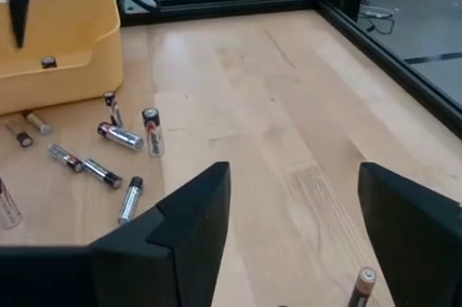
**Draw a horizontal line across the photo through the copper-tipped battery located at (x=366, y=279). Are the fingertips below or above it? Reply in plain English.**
The fingertips appear above the copper-tipped battery located at (x=366, y=279) in the photo.

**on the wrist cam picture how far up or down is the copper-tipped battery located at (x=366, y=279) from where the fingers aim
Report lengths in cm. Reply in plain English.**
In the tool frame, the up-or-down offset from the tool line to the copper-tipped battery located at (x=366, y=279) is 11 centimeters down.

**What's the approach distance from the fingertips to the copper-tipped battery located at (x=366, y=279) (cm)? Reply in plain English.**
Counting only the direction the gripper points, the copper-tipped battery located at (x=366, y=279) is ahead of the jaw tips by 6 centimeters.

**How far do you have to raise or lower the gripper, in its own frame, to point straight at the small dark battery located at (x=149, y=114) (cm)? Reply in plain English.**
The up/down move of the end effector in its own frame that lines it up with the small dark battery located at (x=149, y=114) is 5 centimeters down.

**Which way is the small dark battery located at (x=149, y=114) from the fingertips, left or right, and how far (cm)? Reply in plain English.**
Seen from the wrist camera, the small dark battery located at (x=149, y=114) is offset from the fingertips by 11 centimeters to the left.

